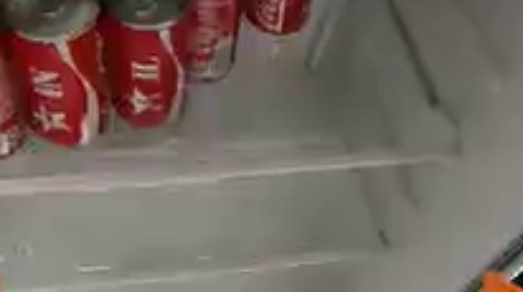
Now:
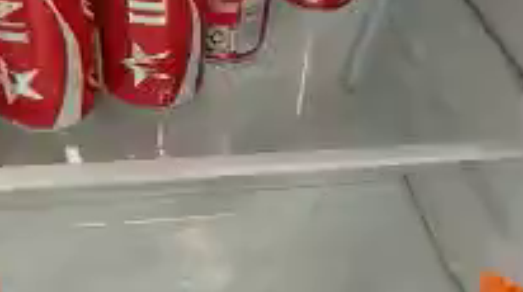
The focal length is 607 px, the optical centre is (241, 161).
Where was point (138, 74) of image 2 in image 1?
[138, 107]
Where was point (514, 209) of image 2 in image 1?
[421, 190]
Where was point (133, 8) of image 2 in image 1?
[135, 68]
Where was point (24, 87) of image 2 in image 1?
[57, 122]
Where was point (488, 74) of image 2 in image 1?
[408, 87]
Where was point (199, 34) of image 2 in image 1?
[182, 75]
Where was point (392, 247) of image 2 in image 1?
[337, 208]
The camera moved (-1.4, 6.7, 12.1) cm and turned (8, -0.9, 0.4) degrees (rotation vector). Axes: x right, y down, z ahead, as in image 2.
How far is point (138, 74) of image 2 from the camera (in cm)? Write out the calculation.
Same point in image 1: (138, 107)
Lens distortion: small
Corrected for the turn = (138, 107) rotated by (-8, 0.9, -0.4) degrees = (148, 193)
Parallax in y = 193 − 74 = 119 px
Pixels from centre = 193 − 161 = 32 px
Depth = (focal length × move down − pixels from centre × move ahead) / parallax = (607 × 6.7 − 32 × 12.1) / 119 = (4066.9 − 387.2) / 119 = 3679.7 / 119 = 30.9 cm
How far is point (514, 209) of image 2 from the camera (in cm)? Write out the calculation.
Same point in image 1: (421, 190)
Lens distortion: small
Corrected for the turn = (421, 190) rotated by (-8, 0.9, -0.4) degrees = (435, 275)
Parallax in x = 435 − 514 = -79 px
Pixels from centre = 435 − 241 = 194 px
Depth = (focal length × move right − pixels from centre × move ahead) / parallax = (607 × (-1.4) − 194 × 12.1) / (-79) = (-849.8 − 2347.4) / (-79) = -3197.2 / (-79) = 40.5 cm
